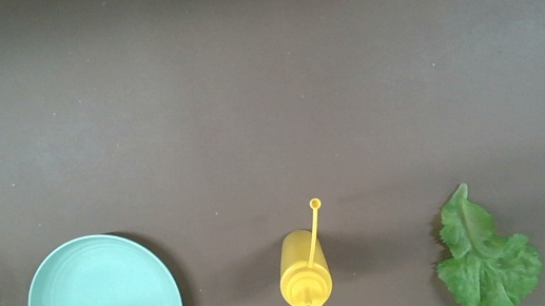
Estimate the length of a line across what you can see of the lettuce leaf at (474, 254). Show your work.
Actual size ≈ 13.5 cm
Edge pixels: (443, 227), (523, 296)
Apparent size = √((523 − 443)² + (296 − 227)²) = 106 px
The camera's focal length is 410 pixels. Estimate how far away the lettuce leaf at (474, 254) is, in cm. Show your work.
Distance = focal length × actual size / apparent size = 410 × 13.5 / 106 = 52.2 cm
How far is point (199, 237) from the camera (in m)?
0.521
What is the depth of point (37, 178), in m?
0.523
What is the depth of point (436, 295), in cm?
51.5
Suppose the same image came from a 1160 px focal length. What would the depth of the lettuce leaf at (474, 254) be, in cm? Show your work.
Distance = focal length × actual size / apparent size = 1160 × 13.5 / 106 = 147.7 cm
